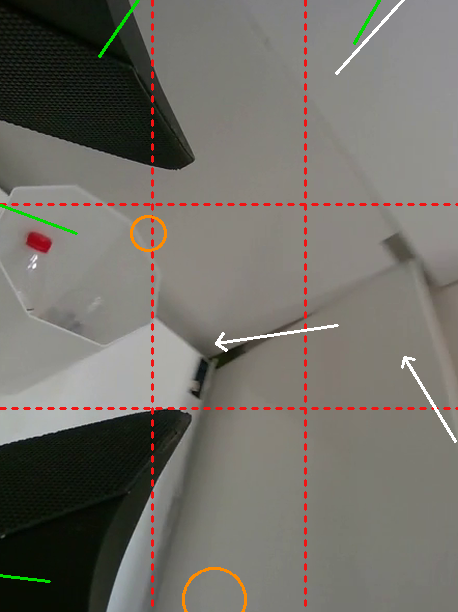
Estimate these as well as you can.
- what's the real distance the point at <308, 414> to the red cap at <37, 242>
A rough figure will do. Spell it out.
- Forty-nine centimetres.
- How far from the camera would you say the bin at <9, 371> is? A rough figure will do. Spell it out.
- Fifty-three centimetres.
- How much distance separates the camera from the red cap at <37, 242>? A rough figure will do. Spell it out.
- Fifty-five centimetres.
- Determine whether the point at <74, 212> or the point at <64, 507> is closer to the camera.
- The point at <64, 507>.
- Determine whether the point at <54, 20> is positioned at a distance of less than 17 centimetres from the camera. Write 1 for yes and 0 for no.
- 1
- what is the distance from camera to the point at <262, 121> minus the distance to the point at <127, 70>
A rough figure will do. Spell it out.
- Fifty-five centimetres.
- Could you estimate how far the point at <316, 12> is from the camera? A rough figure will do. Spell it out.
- Fifty-three centimetres.
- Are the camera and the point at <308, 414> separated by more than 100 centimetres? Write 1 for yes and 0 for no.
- 0
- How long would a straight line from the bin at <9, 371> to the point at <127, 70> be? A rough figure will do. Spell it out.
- Fifty-three centimetres.
